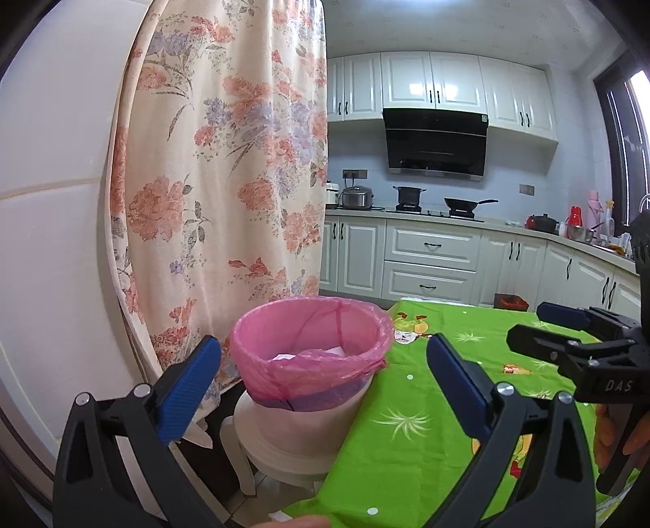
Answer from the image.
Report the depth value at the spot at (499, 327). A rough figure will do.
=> around 19 inches
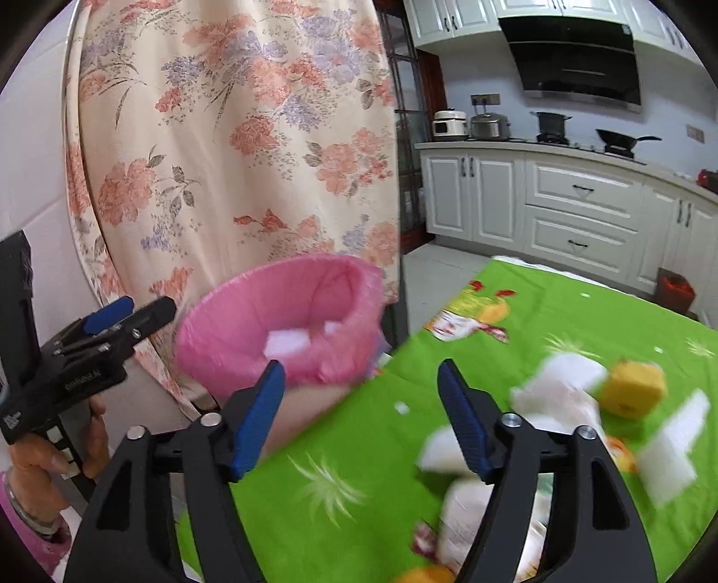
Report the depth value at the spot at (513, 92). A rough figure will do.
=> around 55 inches
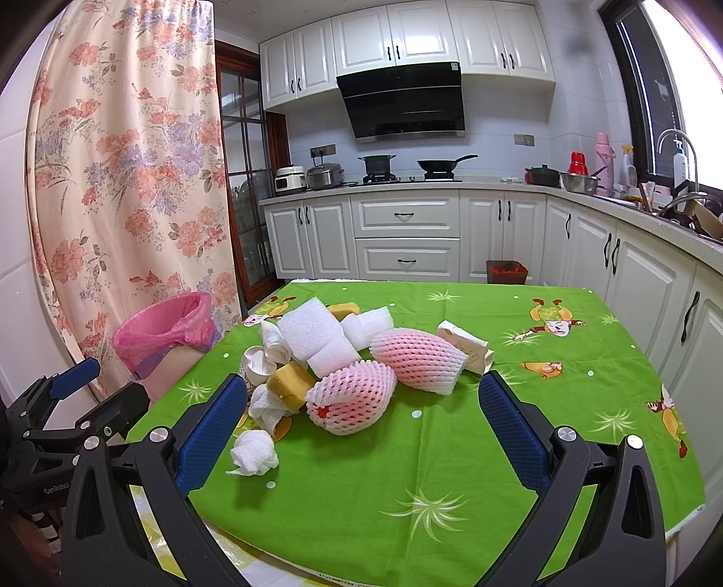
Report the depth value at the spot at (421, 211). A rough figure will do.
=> around 68 inches
